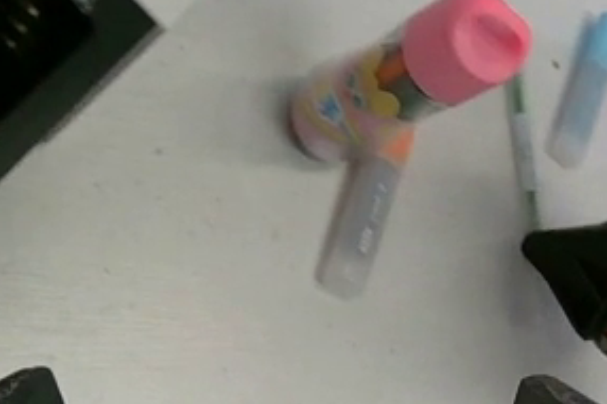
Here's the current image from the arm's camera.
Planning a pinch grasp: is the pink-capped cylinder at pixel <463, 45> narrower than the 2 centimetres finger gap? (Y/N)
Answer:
N.
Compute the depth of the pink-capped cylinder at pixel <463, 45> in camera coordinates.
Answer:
32.3 centimetres.
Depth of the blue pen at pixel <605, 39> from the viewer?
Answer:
55.3 centimetres.
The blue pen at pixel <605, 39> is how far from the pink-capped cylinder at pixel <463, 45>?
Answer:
27.8 centimetres.
